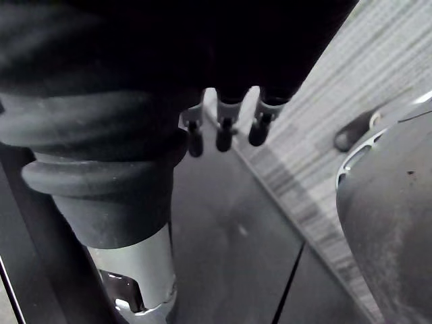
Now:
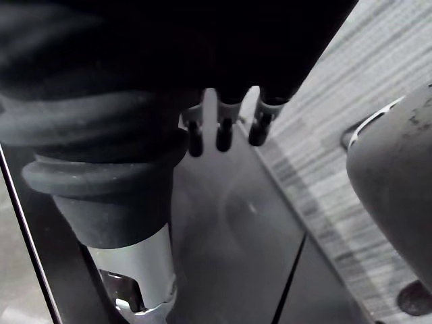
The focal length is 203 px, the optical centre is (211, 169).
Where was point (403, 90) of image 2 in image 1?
[390, 87]
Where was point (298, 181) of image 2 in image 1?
[297, 186]
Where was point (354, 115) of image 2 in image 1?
[344, 116]
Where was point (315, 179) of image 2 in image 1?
[313, 182]
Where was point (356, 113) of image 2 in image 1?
[346, 114]
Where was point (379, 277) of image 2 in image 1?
hidden
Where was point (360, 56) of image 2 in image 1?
[343, 58]
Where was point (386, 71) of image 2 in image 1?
[371, 71]
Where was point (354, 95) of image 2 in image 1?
[342, 97]
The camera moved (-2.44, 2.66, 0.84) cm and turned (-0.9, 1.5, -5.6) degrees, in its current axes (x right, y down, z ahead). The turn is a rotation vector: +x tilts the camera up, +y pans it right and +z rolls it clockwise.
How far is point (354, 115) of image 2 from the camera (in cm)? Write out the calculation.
In image 1: (344, 116)
Lens distortion: small
Without the rotation = (344, 116) rotated by (0.9, -1.5, 5.6) degrees = (342, 126)
Disparity in x = 342 - 354 = -12 px
Pixels from centre = 342 - 211 = 131 px
Depth = (focal length * move right - pixels from centre * move ahead) / disparity = (203 * (-2.44) - 131 * 0.84) / (-12) = (-495.32 - 110.04) / (-12) = -605.36 / (-12) = 50.4 cm
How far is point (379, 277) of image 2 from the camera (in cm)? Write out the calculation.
In image 1: hidden, so can't triangulate
Depth by eye ~ 49.9 cm
